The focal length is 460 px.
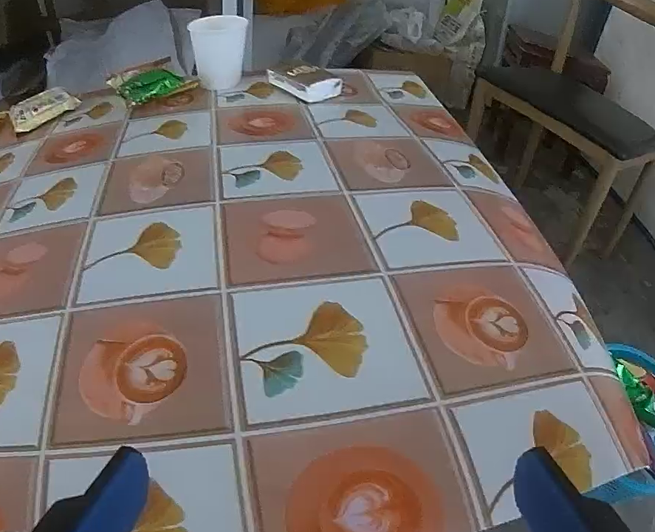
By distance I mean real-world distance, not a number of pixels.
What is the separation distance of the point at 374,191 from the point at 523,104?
673 mm

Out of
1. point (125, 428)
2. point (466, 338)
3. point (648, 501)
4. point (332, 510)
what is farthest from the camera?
point (648, 501)

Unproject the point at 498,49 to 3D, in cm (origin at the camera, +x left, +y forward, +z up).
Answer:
(-64.5, 151.8, 85.1)

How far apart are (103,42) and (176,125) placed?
43.54 inches

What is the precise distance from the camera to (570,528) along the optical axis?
0.07 metres

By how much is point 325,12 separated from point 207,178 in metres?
1.43

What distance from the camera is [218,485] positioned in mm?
173

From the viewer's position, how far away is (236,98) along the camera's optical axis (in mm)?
496

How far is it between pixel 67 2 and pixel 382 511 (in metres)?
2.25

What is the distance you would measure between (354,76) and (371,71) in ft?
0.12

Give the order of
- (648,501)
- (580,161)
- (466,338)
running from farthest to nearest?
1. (580,161)
2. (648,501)
3. (466,338)

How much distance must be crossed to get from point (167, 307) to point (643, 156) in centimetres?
93.3

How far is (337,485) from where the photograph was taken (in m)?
0.18

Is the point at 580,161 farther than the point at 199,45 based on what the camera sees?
Yes

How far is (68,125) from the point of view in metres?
0.45

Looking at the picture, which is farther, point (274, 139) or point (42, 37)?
point (42, 37)

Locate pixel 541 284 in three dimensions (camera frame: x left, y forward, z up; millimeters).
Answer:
(-151, 295, -9)

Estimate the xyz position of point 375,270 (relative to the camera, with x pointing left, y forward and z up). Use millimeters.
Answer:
(-30, 286, -3)

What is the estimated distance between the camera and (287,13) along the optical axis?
5.048 feet

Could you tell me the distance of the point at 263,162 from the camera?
15.03 inches

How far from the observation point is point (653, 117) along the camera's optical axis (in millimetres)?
1156

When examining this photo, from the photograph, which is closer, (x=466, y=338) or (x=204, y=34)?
(x=466, y=338)

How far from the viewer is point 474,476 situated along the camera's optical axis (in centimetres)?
18.4
